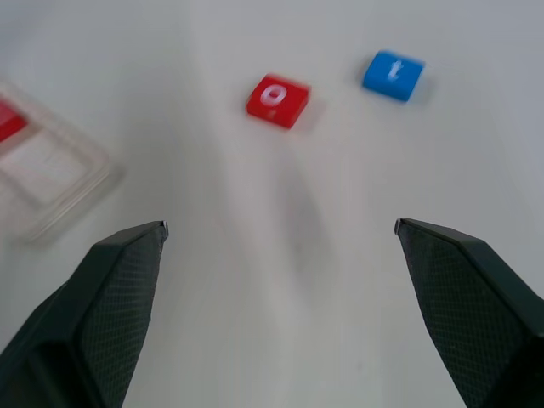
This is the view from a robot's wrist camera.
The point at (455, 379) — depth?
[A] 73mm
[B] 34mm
A
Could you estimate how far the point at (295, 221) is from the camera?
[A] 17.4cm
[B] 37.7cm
A
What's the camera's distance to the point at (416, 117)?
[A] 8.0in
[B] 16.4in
A
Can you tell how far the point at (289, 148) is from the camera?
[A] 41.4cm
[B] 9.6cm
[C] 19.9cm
C
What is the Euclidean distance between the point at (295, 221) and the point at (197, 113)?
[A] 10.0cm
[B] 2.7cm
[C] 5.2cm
A
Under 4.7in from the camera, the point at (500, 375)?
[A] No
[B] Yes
B
